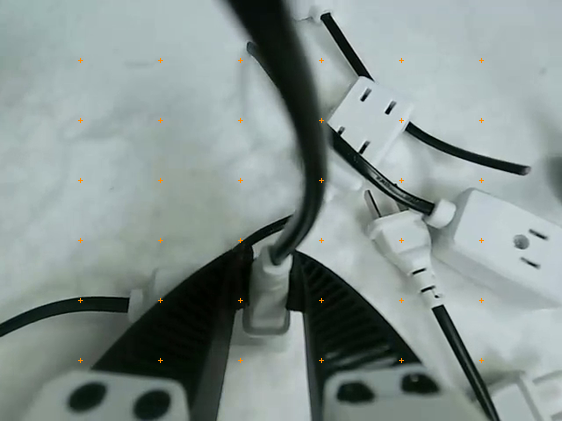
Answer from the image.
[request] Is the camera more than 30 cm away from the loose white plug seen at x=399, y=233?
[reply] no
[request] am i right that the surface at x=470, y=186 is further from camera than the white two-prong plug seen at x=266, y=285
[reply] yes
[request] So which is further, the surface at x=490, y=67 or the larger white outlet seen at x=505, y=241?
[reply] surface at x=490, y=67
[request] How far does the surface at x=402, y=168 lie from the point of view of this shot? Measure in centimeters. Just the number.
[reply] 18
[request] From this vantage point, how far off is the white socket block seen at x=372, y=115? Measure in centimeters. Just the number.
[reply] 17
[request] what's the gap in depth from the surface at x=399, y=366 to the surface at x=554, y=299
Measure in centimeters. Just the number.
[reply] 6
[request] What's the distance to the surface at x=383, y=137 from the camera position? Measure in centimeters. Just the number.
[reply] 17
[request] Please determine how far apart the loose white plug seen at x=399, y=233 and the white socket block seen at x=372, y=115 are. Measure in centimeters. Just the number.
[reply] 5
